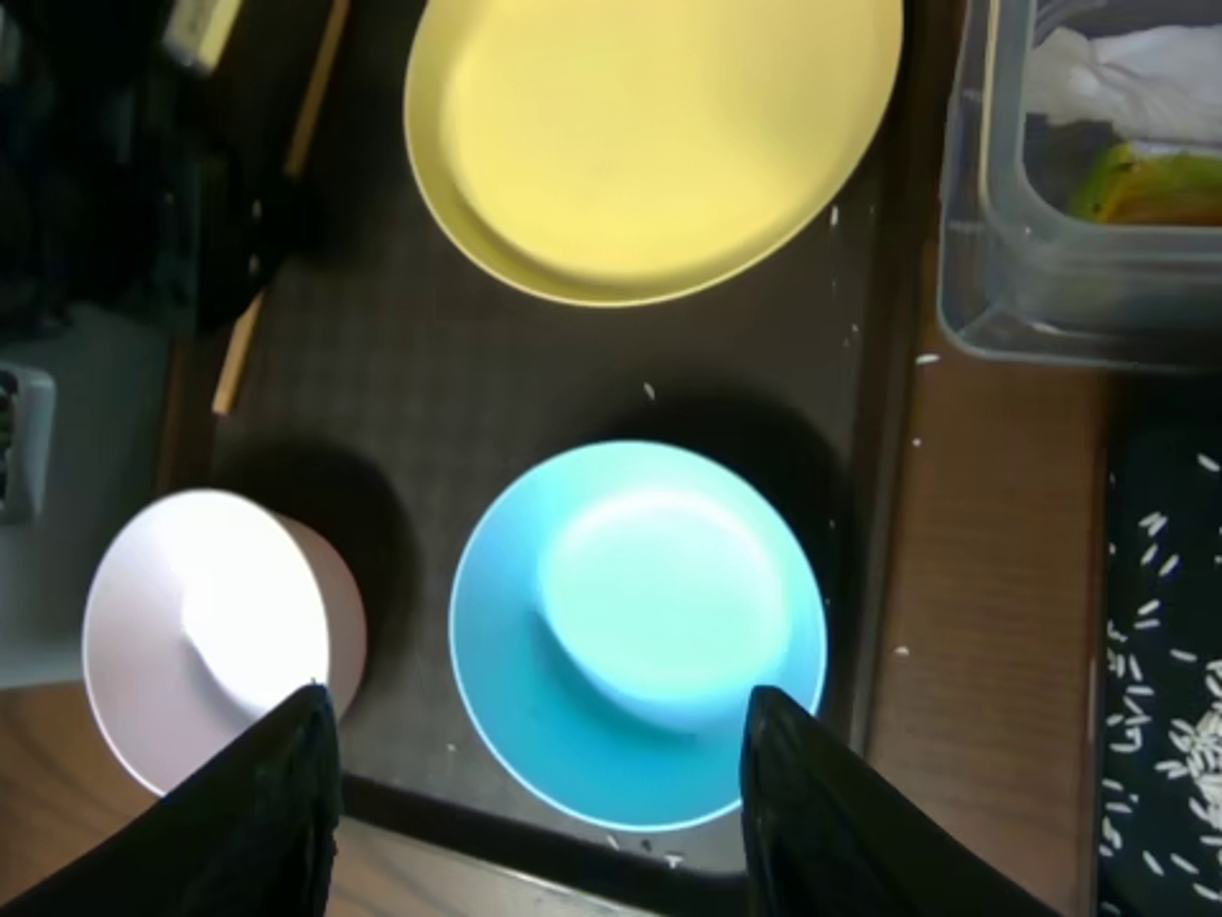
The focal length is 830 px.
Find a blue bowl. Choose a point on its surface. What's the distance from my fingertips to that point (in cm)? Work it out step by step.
Where the fingertips would meet: at (527, 759), depth ≈ 9.5 cm
Blue bowl: at (635, 594), depth ≈ 30.3 cm
Ahead = object depth − fingertip depth = 30.3 − 9.5 = 20.8 cm
Right of the fingertips ≈ 3.9 cm
Down from the fingertips ≈ 1.6 cm
Distance = √(ahead² + right² + down²) = √(20.8² + 3.9² + 1.6²) = 21.2 cm
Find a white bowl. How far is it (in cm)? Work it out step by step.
Pixel: (222, 612)
Edges: (87, 681), (344, 563)
Size in pixels = √((344 − 87)² + (681 − 563)²) = 283 px
True size ≈ 11.5 cm
Depth = focal length × true size ÷ size in pixels = 830 × 11.5 ÷ 283 = 33.7 cm
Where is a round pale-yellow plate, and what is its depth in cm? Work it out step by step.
Pixel: (642, 131)
Edges: (411, 152), (861, 152)
Size in pixels = 861 − 411 = 450 px
True size ≈ 17.0 cm
Depth = focal length × true size ÷ size in pixels = 830 × 17.0 ÷ 450 = 31.4 cm
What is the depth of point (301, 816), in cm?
8.9
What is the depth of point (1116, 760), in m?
0.247
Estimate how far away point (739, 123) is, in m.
0.303
